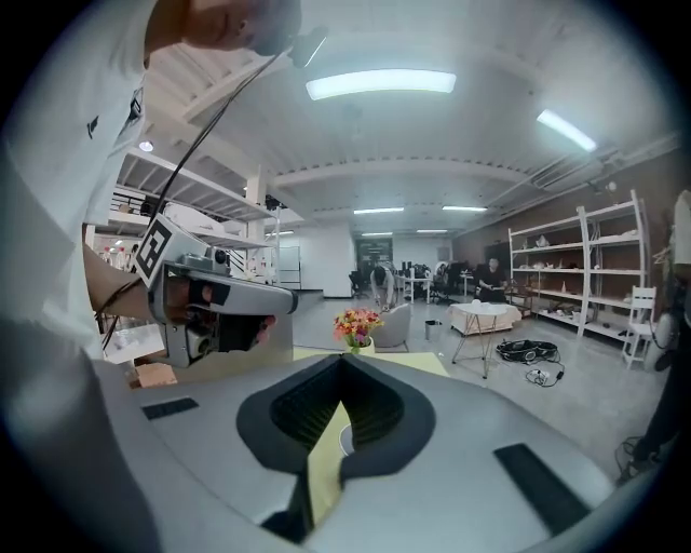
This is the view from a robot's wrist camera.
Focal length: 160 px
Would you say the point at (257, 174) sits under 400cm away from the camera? yep
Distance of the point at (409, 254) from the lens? 524cm
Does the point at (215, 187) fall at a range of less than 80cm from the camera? nope
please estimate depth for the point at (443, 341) 215cm
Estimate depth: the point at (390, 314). 211cm
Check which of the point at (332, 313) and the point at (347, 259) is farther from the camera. the point at (347, 259)
